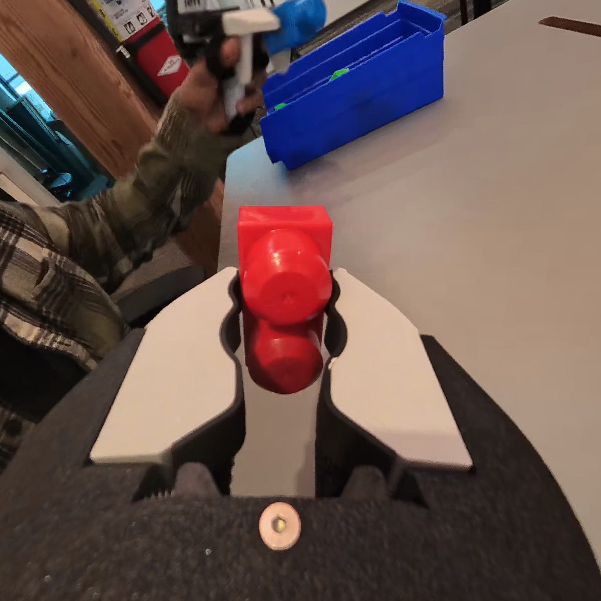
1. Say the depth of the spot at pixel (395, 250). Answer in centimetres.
Around 36.5 centimetres.
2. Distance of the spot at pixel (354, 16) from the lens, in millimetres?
4013 millimetres or so.
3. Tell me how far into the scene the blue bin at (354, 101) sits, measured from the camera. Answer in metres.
I'd say 0.505 metres.
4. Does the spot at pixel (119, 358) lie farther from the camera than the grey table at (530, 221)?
No.
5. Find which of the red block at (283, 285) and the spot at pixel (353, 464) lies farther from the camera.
That would be the red block at (283, 285).
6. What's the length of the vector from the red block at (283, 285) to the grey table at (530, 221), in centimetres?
About 31.9 centimetres apart.
